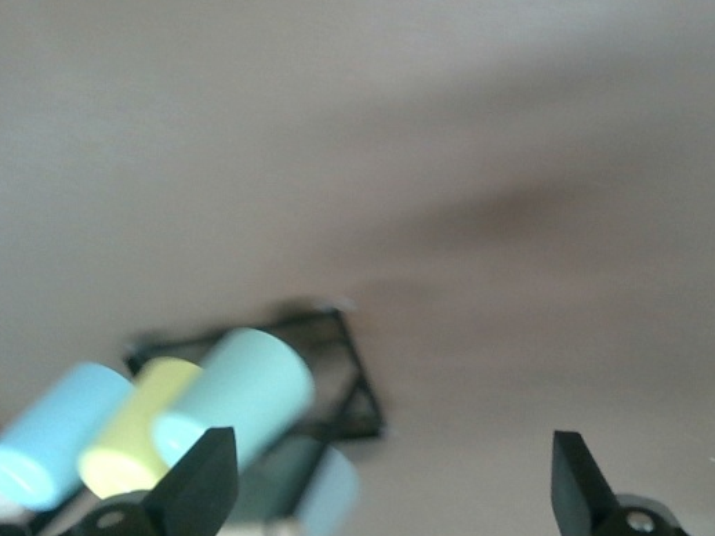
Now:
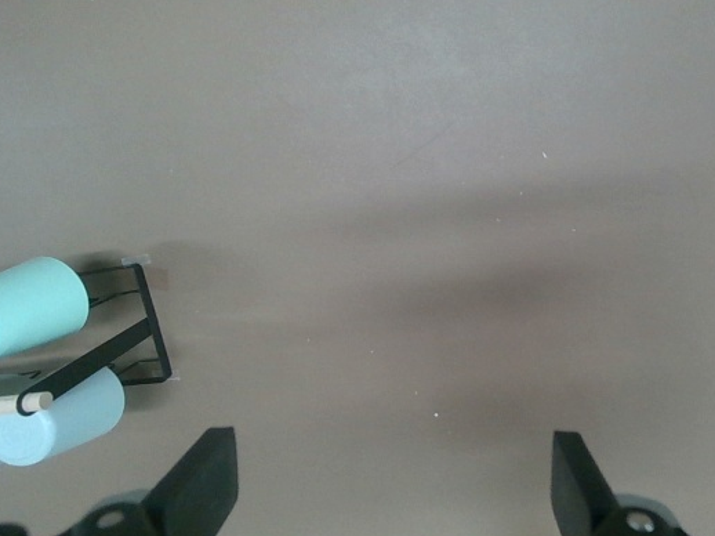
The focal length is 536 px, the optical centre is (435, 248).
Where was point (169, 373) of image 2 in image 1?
[384, 423]
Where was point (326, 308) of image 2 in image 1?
[577, 347]
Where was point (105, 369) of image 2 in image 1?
[330, 450]
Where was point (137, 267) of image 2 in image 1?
[338, 314]
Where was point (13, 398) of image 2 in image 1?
[257, 528]
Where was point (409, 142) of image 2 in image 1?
[701, 123]
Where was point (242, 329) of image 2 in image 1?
[468, 375]
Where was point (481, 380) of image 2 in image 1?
out of view
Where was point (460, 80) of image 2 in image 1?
out of view
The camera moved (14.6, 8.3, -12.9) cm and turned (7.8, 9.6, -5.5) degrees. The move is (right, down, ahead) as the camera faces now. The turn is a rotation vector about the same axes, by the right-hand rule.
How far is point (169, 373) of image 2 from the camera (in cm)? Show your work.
Match in image 1: (384, 423)
Lens distortion: small
With the camera's turn undone = (384, 423) rotated by (-7.8, -9.6, 5.5) degrees = (263, 505)
Shift in y = 505 - 373 = 132 px
Pixels from centre = 505 - 248 = 257 px
Depth = (focal length * move down - pixels from centre * move ahead) / shift = (536 * 8.3 - 257 * (-12.9)) / 132 = (4448.8 - (-3315.3)) / 132 = 7764.1 / 132 = 58.8 cm
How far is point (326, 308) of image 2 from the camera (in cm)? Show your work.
Match in image 1: (577, 347)
Lens distortion: small
With the camera's turn undone = (577, 347) rotated by (-7.8, -9.6, 5.5) degrees = (474, 430)
Shift in x = 474 - 326 = 148 px
Pixels from centre = 474 - 435 = 39 px
Depth = (focal length * move right - pixels from centre * move ahead) / shift = (536 * 14.6 - 39 * (-12.9)) / 148 = (7825.6 - (-503.1)) / 148 = 8328.7 / 148 = 56.3 cm
